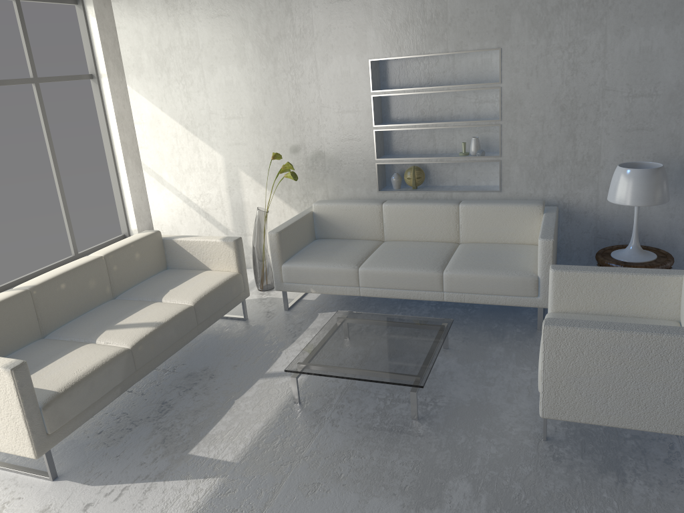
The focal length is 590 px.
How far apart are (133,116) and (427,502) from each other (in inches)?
166

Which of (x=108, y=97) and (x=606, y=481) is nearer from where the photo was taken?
(x=606, y=481)

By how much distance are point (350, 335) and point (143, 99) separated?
10.0ft

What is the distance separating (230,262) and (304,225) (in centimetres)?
70

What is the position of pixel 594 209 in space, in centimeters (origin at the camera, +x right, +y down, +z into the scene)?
(174, -33, 409)

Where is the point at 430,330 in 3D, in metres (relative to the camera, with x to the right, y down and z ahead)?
(0.50, 0.42, 3.35)

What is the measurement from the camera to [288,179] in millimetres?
4857

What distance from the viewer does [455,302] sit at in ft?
13.7

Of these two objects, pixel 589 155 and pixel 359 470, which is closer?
pixel 359 470

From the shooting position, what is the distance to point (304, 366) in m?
3.07

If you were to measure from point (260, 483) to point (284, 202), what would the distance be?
281 cm

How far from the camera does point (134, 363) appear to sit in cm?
309

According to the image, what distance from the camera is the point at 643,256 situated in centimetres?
370

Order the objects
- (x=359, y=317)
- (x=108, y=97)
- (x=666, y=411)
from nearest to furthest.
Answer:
(x=666, y=411), (x=359, y=317), (x=108, y=97)

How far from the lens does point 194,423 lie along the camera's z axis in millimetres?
2993

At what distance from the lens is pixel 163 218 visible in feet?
17.8

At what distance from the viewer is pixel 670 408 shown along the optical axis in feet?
7.60

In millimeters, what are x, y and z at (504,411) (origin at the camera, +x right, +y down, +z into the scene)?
(787, 751, 2865)

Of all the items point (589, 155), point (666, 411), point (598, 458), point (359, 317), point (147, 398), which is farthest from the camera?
point (589, 155)

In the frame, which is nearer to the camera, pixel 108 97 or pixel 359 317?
pixel 359 317

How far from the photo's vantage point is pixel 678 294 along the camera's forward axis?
2.79 metres

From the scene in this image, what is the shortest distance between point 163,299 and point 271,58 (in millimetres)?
2091

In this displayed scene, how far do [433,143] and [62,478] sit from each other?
330 centimetres
